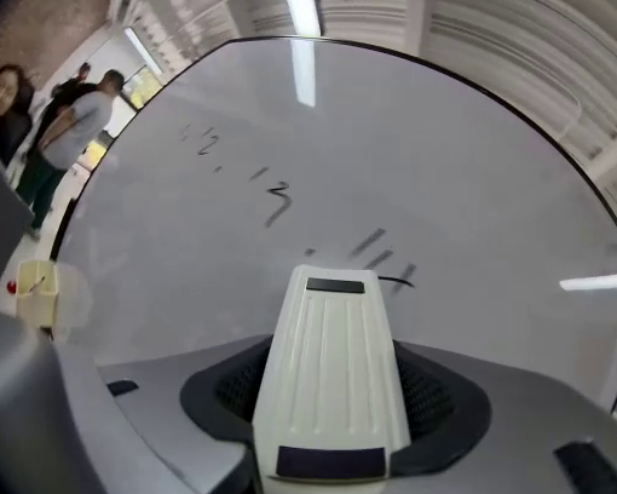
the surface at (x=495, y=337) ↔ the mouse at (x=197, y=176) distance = can't see any mouse
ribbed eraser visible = yes
